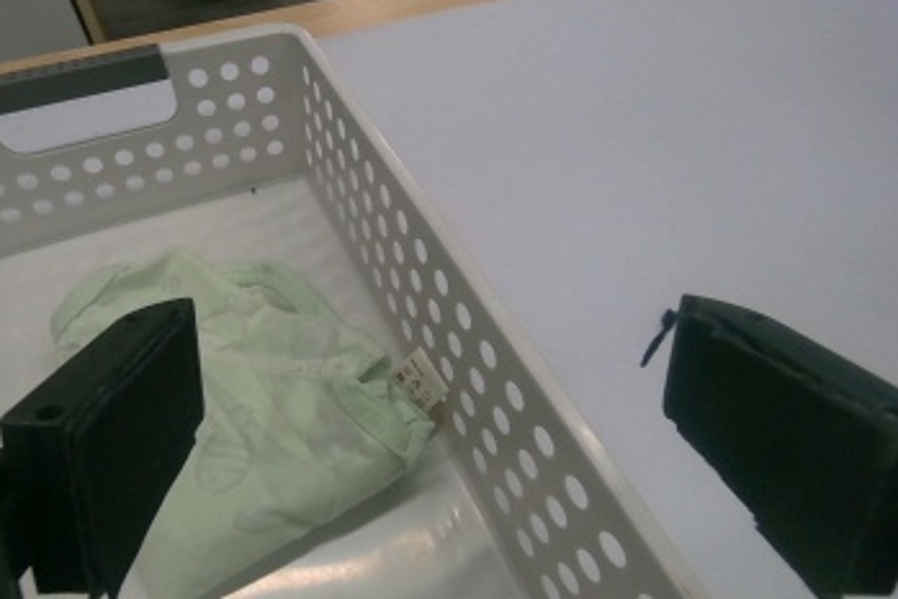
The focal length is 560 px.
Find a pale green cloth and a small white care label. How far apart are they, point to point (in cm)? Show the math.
Pale green cloth: at (315, 433), depth ≈ 19.5 cm
Small white care label: at (415, 376), depth ≈ 21.3 cm
Offset across the image ≈ 4.0 cm
Depth offset = 21.3 - 19.5 = 1.8 cm
Straight-line distance = √(offset across the image² + depth offset²) = √(4.0² + 1.8²) = 4.4 cm
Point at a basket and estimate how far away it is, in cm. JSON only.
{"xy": [14, 181], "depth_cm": 25.6}
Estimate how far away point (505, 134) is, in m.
0.341
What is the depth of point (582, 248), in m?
0.286
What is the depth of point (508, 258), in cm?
28.2
